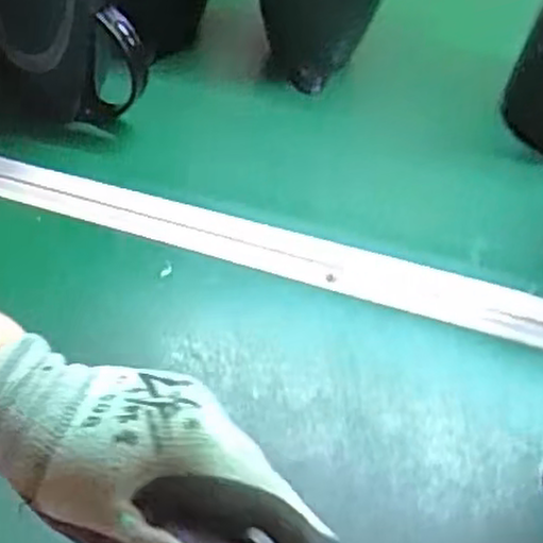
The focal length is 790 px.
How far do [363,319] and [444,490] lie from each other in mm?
143

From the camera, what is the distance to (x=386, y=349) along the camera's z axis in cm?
59.5

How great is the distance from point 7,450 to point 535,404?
39.8 centimetres

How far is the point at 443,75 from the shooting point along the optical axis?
0.803 meters

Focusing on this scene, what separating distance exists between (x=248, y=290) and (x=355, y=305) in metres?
0.083

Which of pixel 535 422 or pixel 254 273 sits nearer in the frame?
pixel 535 422

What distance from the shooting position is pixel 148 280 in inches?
24.24

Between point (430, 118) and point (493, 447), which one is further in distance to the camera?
point (430, 118)

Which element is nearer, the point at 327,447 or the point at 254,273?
the point at 327,447

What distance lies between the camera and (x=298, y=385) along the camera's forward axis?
57.0 cm

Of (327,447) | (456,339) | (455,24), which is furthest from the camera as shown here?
(455,24)

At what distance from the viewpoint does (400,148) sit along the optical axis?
0.751 metres

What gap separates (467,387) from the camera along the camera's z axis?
581 millimetres

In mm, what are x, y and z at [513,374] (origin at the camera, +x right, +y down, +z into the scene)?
(169, 76, 594)

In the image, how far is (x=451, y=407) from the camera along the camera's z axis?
567 millimetres

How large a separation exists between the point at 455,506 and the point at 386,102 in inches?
15.77

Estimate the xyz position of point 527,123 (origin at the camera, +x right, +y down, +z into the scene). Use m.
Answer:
(0.222, -0.129, 0.756)

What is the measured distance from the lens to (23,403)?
0.304m

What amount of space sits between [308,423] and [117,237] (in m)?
0.222

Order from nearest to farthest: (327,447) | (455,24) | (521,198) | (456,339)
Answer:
(327,447) < (456,339) < (521,198) < (455,24)

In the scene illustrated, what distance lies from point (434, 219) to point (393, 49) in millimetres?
199

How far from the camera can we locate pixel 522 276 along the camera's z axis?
671 mm

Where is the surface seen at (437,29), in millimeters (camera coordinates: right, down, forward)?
(157, -237, 829)
